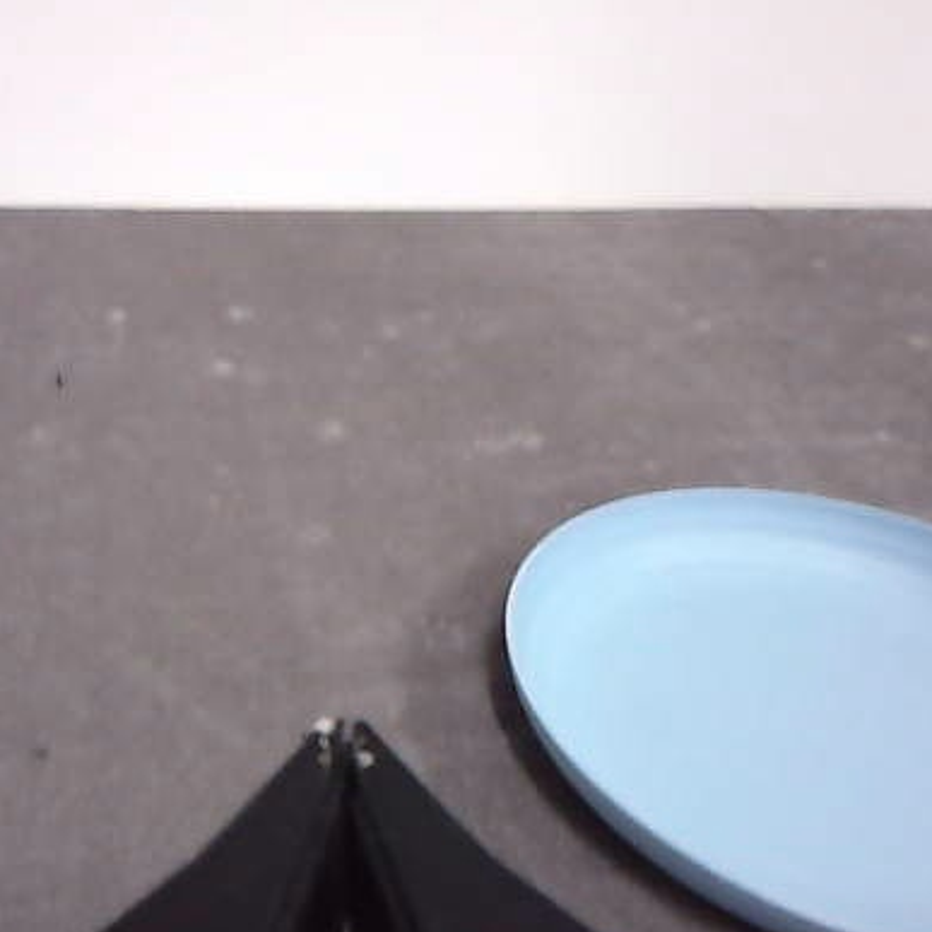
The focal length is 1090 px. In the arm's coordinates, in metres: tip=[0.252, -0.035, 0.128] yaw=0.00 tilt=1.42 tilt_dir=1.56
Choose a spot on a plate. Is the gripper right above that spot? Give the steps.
Plate: at (824, 704)
Spot straight below the gripper: below the image
Gap right in the image ≈ 0.153 m
Gap up in the image ≈ 0.165 m
Image right, in the arm's axes = (cos(yaw), sin(yaw)) = (cos(0.00), sin(0.00)) = (1.000, 0.000)
Image up, in the arm's axes = (-sin(yaw), cos(yaw)) = (0.000, 1.000)
Move = gap right × image right + gap up × image up = 0.153 × (1.000, 0.000) + 0.165 × (0.000, 1.000) = (0.153, 0.165) m
New position = tip + move = (0.252, -0.035) + (0.153, 0.165) = (0.405, 0.130) m
Length of the move = √(0.153² + 0.165²) = 0.225 m
Lined up (within 0.02 m)? 0.225 ≥ 0.02, so no
